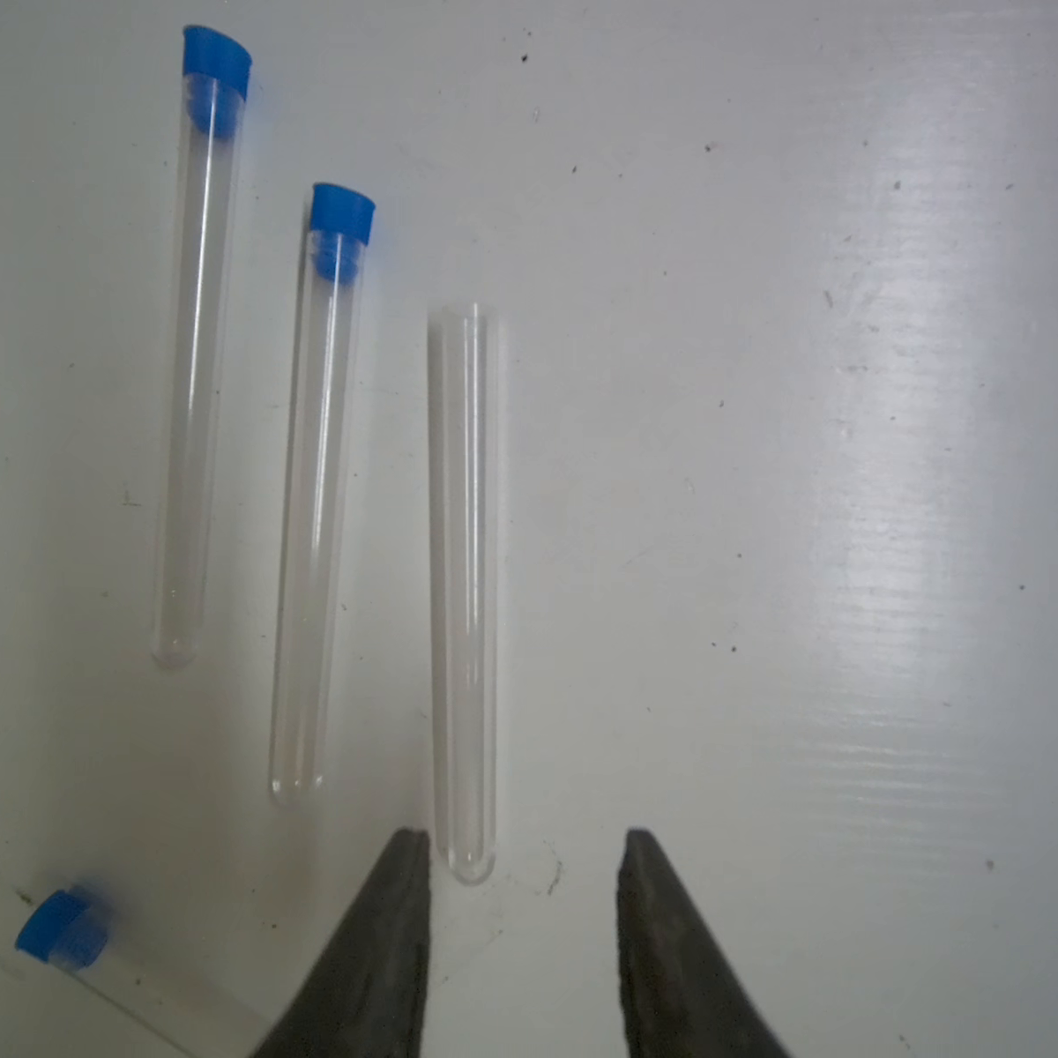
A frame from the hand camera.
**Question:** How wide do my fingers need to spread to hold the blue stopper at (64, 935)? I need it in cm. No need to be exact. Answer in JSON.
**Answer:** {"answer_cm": 2}

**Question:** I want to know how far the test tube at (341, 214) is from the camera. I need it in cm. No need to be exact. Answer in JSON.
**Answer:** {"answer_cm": 16}

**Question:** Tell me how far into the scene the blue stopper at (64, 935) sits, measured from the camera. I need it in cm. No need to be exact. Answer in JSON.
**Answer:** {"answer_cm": 18}

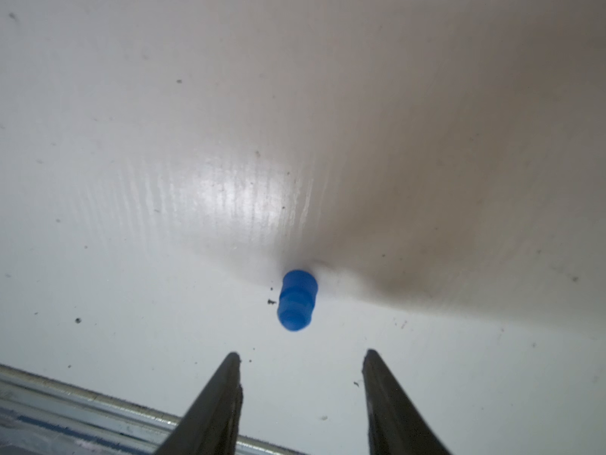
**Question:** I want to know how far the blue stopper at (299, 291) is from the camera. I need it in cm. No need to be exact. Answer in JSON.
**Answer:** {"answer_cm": 11}

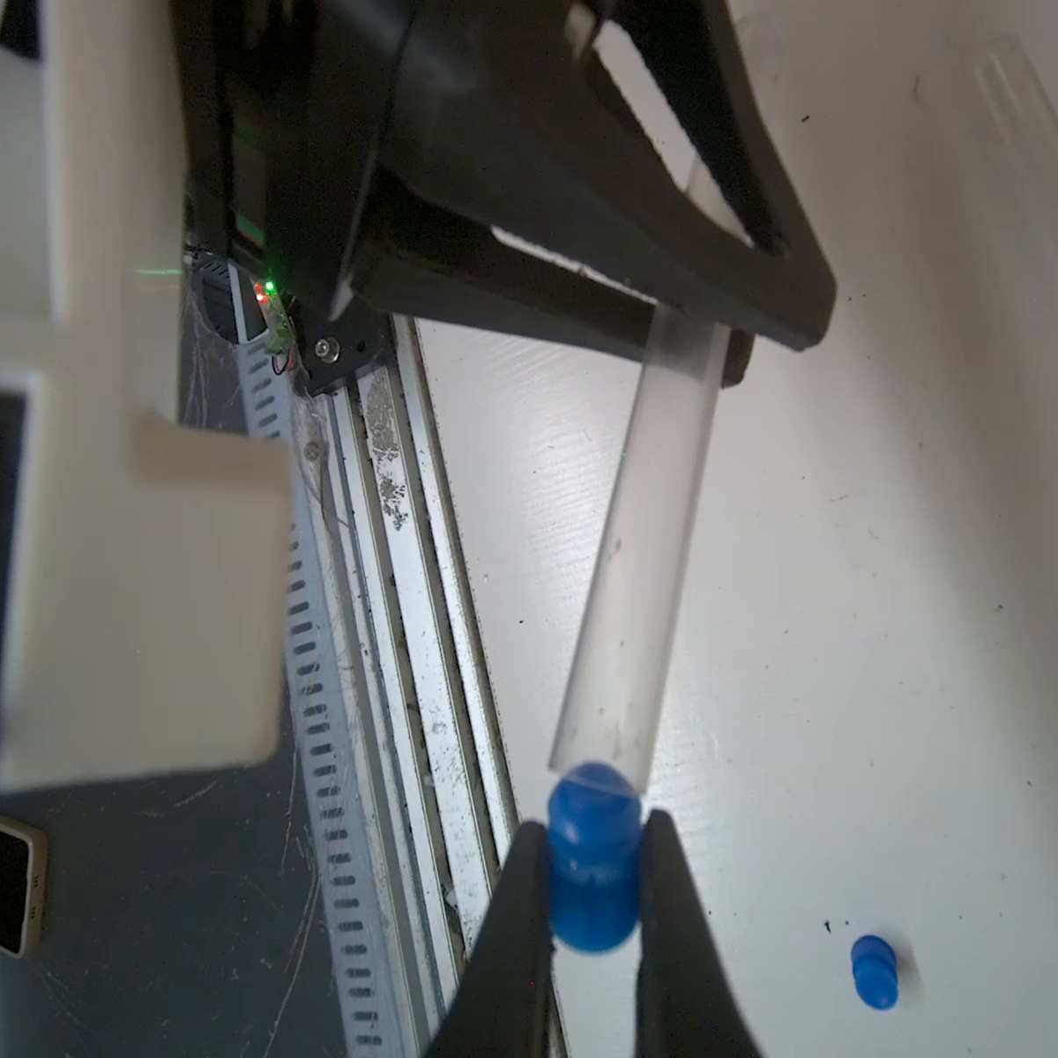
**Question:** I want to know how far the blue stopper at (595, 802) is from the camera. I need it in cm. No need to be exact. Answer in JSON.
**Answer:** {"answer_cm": 9}

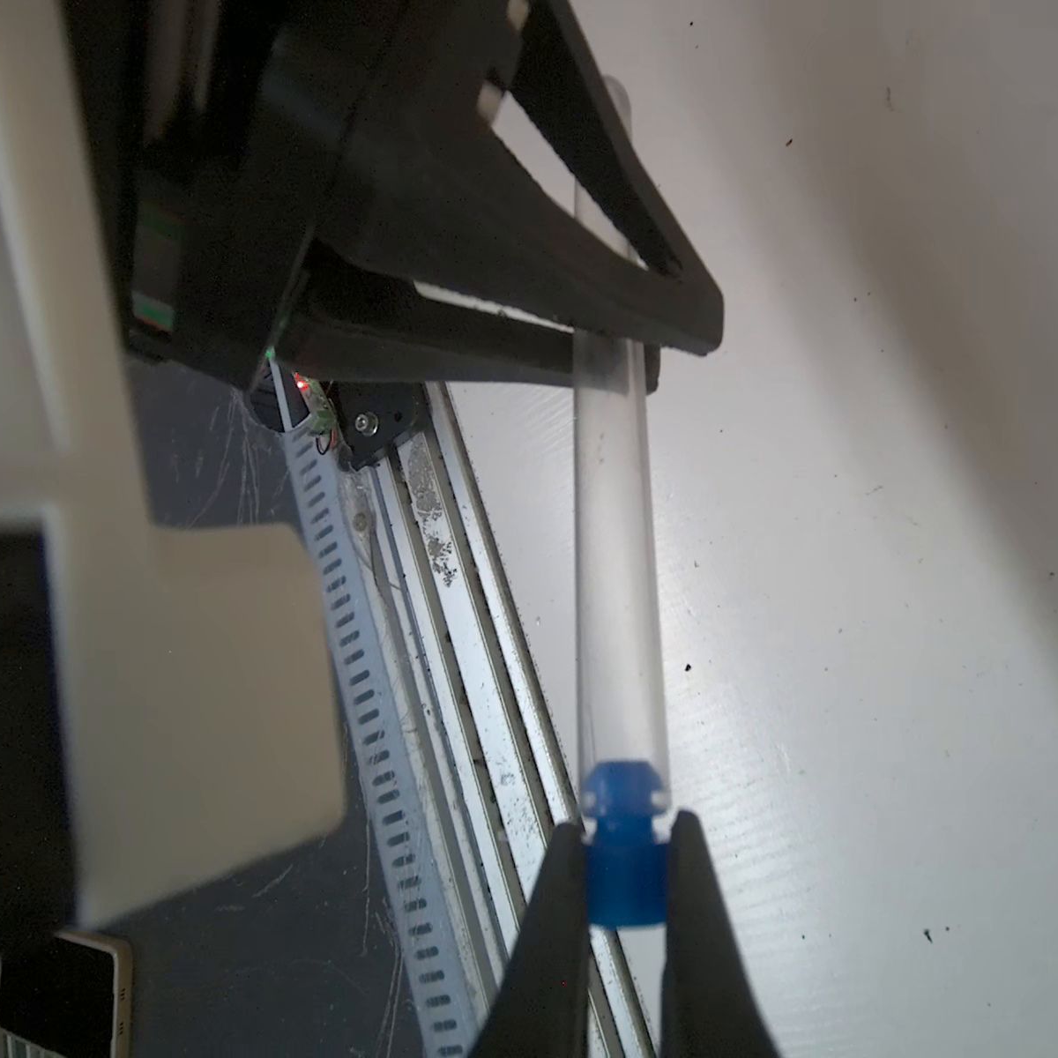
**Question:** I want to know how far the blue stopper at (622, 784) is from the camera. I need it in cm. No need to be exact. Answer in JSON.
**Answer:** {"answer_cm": 9}

